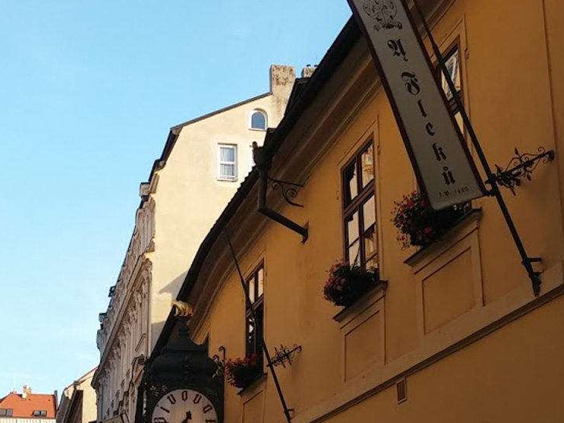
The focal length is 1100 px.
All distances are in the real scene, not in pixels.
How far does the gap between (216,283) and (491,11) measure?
37.1 ft

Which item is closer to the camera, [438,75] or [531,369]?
[531,369]

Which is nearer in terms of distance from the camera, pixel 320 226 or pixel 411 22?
pixel 411 22

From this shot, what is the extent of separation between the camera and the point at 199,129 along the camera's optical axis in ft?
128

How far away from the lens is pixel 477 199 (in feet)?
29.3

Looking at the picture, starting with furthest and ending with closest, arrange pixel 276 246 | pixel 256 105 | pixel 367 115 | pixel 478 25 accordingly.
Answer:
pixel 256 105
pixel 276 246
pixel 367 115
pixel 478 25

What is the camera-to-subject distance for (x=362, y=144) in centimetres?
1190

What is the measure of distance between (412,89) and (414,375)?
3048 mm

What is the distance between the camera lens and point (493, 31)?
9142mm

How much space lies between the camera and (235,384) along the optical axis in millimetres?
16111

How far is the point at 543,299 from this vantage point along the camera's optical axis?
785 centimetres

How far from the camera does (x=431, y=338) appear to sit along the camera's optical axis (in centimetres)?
960

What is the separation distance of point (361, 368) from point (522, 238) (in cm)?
355

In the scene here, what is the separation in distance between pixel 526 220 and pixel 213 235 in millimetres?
10213

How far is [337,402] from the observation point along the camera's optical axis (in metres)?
11.8

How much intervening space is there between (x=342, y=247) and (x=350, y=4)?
4.63m

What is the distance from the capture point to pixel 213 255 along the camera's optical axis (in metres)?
18.9

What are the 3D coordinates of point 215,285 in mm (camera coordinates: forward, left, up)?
(19856, 1203, -1335)

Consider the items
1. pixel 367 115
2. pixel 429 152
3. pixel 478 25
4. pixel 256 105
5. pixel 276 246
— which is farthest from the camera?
pixel 256 105

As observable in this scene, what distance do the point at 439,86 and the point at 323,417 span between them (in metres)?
5.45

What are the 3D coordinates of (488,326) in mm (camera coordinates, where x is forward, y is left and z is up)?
(8589, -1601, -889)

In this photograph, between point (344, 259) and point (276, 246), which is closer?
point (344, 259)

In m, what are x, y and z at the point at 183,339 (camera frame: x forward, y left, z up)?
(17.46, 1.56, -2.03)
